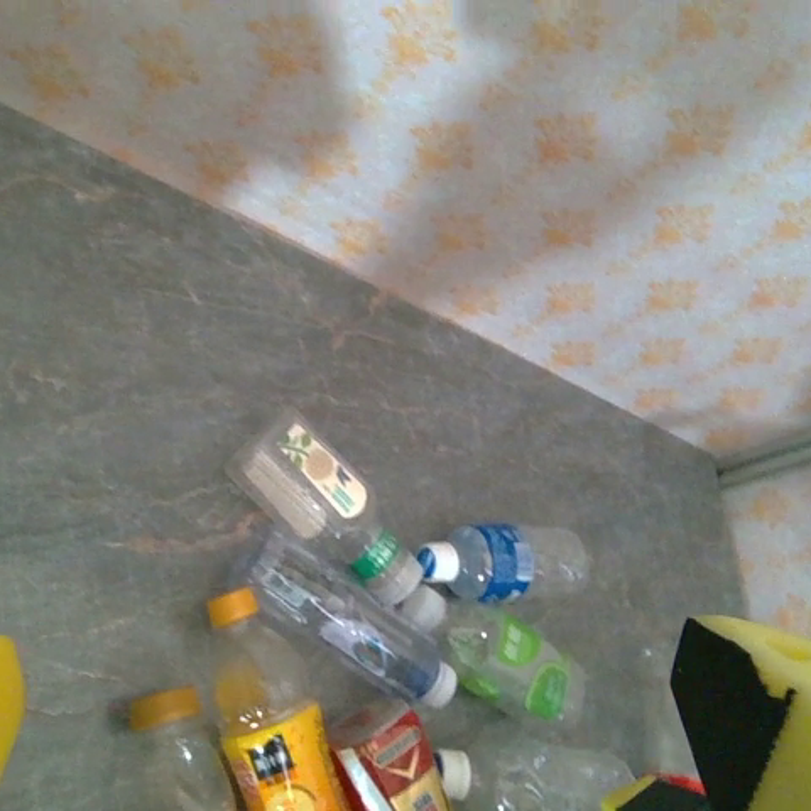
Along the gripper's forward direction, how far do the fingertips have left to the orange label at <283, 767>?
approx. 180 millimetres
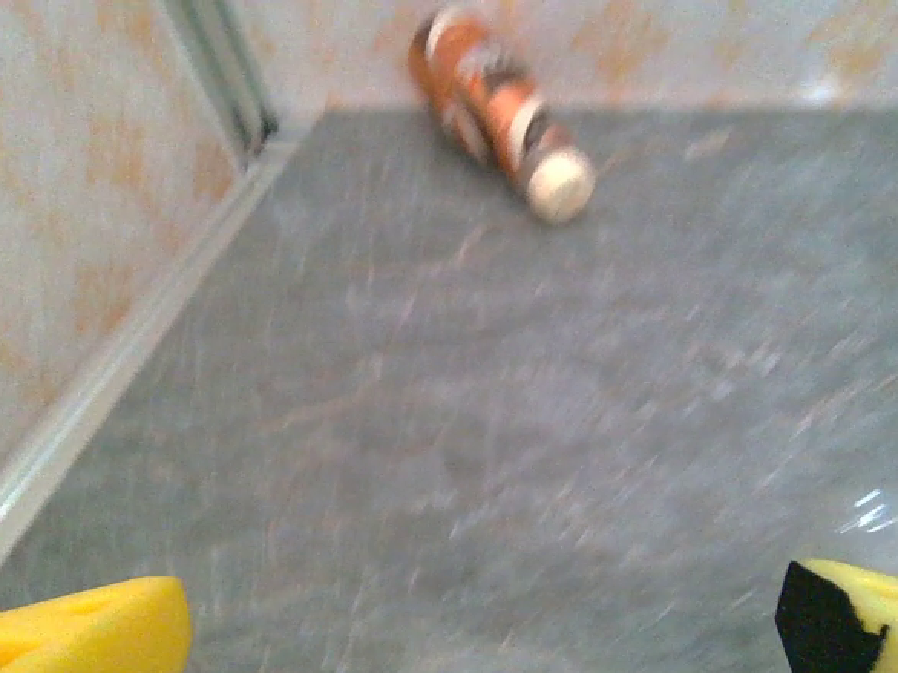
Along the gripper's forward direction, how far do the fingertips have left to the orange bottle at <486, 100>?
approx. 304 millimetres
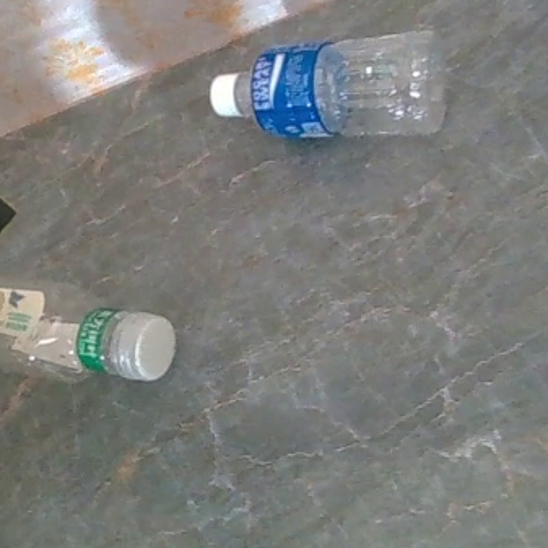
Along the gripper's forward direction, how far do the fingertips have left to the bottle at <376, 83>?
approx. 321 millimetres
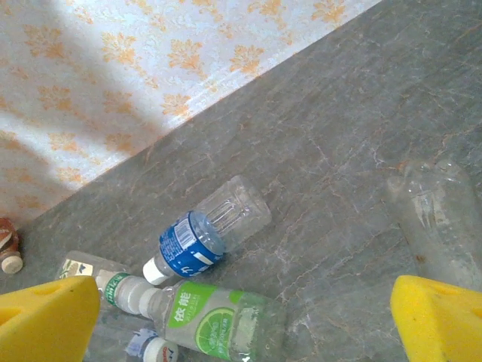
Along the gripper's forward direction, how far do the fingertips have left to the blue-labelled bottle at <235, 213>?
approx. 187 millimetres
